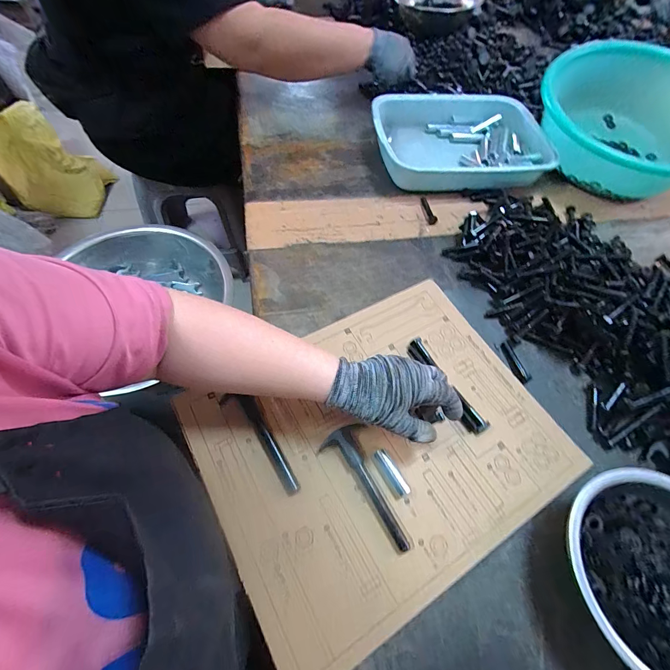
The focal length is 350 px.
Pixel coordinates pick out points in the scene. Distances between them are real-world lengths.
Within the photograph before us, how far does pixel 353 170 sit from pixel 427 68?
1.368 feet

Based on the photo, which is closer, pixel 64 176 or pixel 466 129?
pixel 466 129

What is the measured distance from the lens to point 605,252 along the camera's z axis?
49.3 cm

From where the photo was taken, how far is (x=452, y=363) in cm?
45.6

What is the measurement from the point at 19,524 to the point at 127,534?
0.04 metres

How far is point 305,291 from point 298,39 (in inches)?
21.20

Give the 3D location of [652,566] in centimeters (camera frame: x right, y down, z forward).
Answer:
(31.3, 22.8, 34.8)

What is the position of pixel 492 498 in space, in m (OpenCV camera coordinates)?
(0.167, 0.173, 0.374)

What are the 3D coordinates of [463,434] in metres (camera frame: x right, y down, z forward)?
(0.149, 0.115, 0.408)

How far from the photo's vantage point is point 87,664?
0.16 m

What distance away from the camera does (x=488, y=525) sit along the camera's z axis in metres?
0.36

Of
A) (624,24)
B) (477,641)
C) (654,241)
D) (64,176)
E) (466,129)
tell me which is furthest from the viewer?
(64,176)

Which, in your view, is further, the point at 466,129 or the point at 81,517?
the point at 466,129

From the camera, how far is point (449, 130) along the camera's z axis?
741 millimetres

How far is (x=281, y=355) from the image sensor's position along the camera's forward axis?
323mm

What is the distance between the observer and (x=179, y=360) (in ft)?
1.01

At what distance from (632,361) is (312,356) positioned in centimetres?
41.0

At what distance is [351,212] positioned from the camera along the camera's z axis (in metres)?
0.61

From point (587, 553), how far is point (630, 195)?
63.1 centimetres

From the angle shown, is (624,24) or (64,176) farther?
(64,176)

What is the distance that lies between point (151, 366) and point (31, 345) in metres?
0.10

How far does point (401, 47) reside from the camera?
2.293ft

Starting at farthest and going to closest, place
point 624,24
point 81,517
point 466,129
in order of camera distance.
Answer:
1. point 624,24
2. point 466,129
3. point 81,517
